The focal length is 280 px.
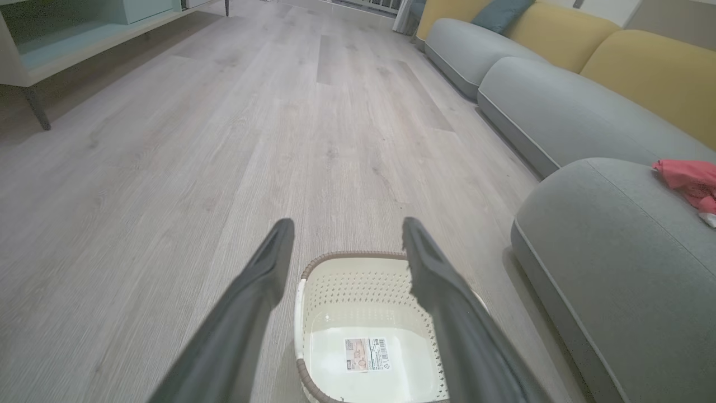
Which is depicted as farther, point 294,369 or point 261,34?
point 261,34

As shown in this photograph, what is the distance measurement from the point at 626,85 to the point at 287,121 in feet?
6.089

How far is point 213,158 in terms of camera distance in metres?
0.855

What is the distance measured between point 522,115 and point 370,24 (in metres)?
2.871

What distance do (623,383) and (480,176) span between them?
32.34 inches

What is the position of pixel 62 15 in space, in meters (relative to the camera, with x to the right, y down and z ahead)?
(-1.149, -0.695, 0.992)

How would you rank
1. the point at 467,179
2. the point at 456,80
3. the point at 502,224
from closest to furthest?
1. the point at 502,224
2. the point at 467,179
3. the point at 456,80

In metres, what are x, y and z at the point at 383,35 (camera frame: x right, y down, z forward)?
(0.329, -1.821, 3.152)

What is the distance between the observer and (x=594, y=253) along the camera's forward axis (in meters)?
0.519

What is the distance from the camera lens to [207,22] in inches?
79.02

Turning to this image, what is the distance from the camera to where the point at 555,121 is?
45.23 inches

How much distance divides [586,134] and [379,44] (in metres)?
2.235

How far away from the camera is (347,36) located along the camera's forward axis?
2725 mm

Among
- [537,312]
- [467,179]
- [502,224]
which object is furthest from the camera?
[467,179]

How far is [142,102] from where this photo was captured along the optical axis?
1.011 metres

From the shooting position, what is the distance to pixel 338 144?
108.6 cm

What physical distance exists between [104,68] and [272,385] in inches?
57.53

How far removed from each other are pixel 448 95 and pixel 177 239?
186.3 cm

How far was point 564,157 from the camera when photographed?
1081 millimetres

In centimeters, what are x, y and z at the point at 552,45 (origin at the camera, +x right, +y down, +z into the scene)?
(144.1, -107.5, 193.1)

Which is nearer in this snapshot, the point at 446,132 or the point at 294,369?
the point at 294,369

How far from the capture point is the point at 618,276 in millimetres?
472

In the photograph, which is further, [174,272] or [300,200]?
[300,200]
